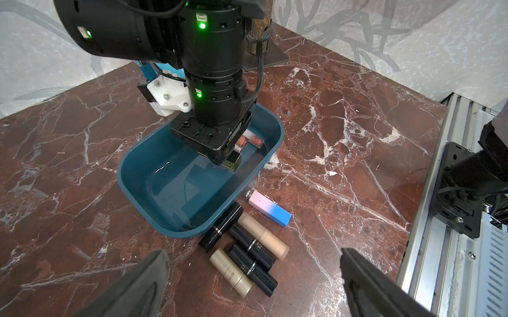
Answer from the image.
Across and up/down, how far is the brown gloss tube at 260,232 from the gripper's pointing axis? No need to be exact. Right 0.01 m, down 0.13 m.
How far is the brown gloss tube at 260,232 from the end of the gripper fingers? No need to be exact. About 0.18 m.
